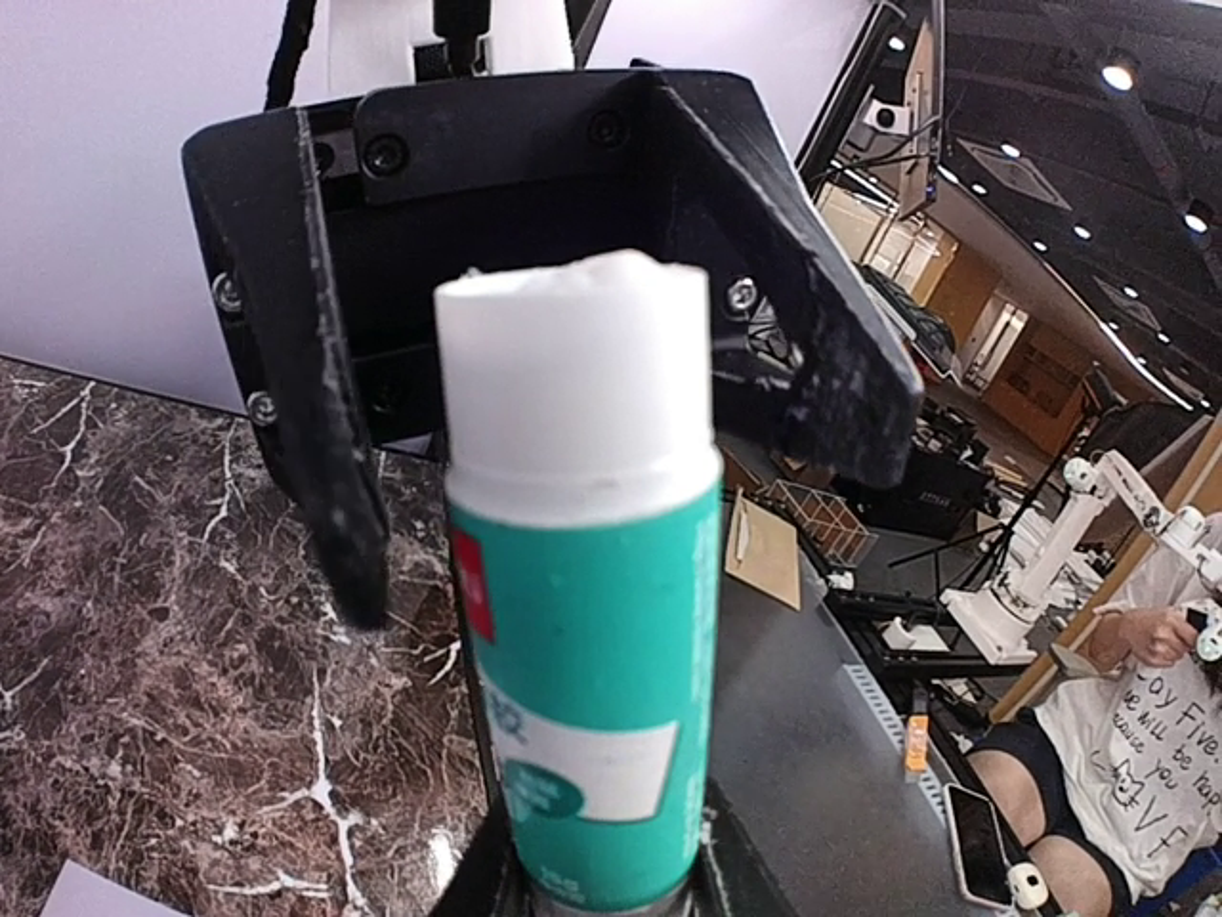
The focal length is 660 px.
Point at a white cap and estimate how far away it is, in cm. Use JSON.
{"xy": [575, 363], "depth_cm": 4.3}
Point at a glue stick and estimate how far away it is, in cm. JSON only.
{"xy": [583, 478], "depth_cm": 4.5}
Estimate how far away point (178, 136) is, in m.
0.518
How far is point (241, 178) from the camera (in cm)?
7.5
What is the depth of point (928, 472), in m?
3.274
